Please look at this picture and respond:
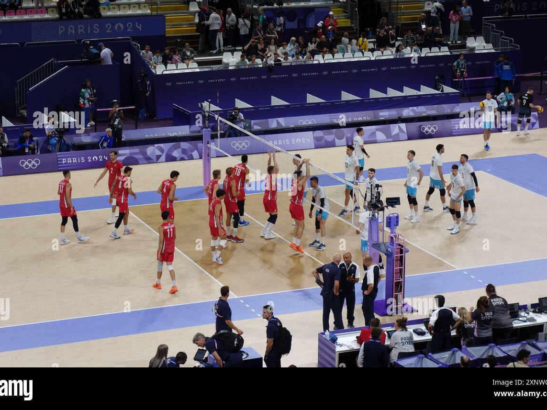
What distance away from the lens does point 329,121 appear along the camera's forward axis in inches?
1312

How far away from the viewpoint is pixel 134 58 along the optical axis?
3602cm

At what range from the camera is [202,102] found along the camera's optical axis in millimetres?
34806

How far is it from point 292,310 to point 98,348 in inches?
168

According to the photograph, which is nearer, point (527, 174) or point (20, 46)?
point (527, 174)

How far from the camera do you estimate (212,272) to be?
2093cm

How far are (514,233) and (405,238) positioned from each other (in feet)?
9.49

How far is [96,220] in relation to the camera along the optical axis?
24425 millimetres

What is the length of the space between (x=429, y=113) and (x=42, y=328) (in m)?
20.4

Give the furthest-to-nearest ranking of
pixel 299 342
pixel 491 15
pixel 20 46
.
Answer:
pixel 491 15, pixel 20 46, pixel 299 342

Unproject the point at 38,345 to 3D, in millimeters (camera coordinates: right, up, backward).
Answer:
(-4611, -2755, -17145)

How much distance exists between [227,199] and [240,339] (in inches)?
301

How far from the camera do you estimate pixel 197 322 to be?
59.8 feet

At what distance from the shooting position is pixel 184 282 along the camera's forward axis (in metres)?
20.3

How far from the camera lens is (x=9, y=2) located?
3563cm

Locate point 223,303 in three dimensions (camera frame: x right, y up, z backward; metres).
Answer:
(-0.90, -1.79, -15.88)

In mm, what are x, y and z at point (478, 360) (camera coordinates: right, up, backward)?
(3405, -2580, -14540)

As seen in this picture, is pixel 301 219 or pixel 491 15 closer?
pixel 301 219

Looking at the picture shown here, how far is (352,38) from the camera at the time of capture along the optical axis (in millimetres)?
41791

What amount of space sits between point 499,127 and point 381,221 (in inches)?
564

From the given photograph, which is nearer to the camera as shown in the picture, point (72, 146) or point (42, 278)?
point (42, 278)

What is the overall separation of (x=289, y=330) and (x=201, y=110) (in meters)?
16.6

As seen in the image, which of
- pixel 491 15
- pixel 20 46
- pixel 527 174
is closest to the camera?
pixel 527 174
